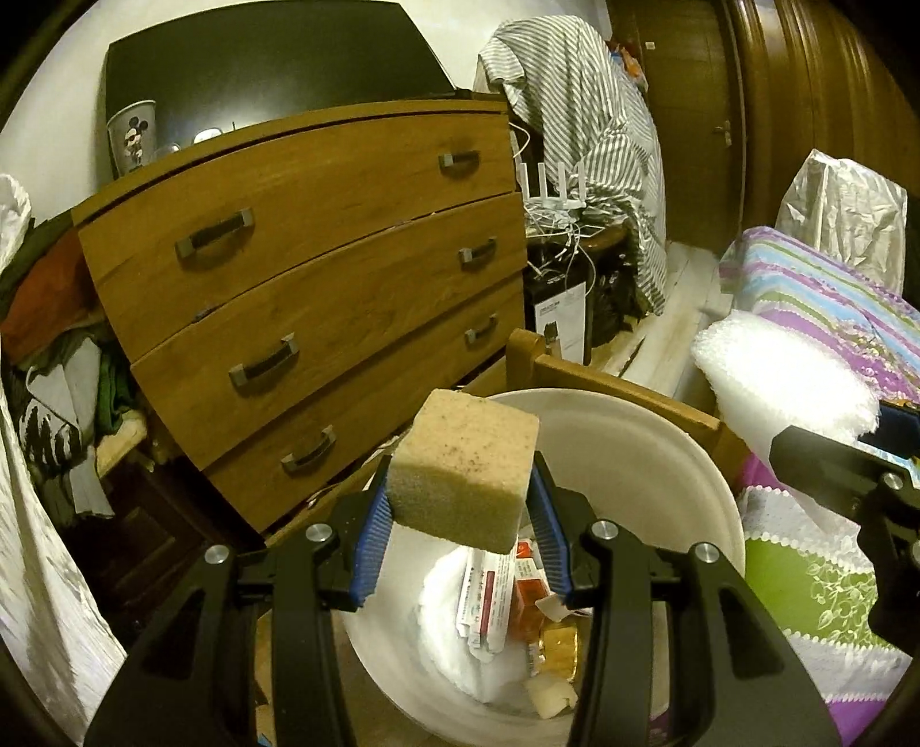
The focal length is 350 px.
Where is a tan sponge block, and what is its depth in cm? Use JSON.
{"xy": [458, 476], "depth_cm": 9.4}
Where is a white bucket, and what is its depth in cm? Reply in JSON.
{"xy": [643, 476], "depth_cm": 25.3}
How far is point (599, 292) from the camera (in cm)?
108.1
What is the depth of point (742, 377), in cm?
9.9
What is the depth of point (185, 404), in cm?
35.9
